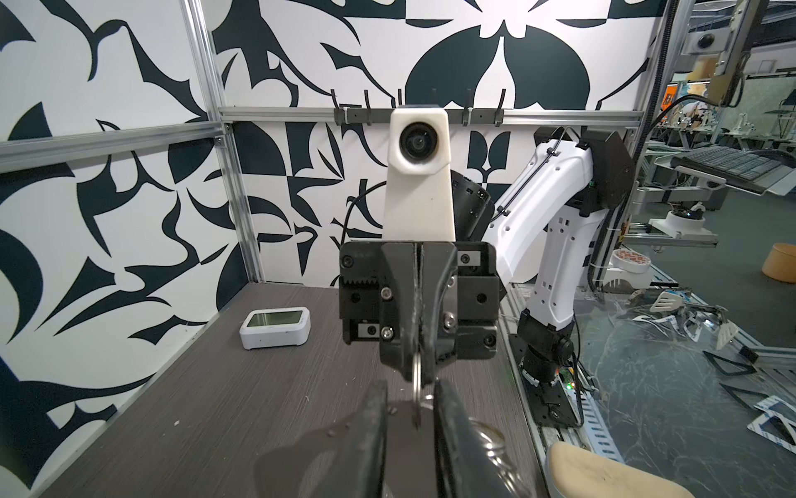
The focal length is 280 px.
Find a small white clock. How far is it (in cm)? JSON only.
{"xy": [280, 325], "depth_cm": 61.2}
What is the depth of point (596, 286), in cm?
80.5
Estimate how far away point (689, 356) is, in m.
0.605
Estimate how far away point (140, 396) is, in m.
0.514
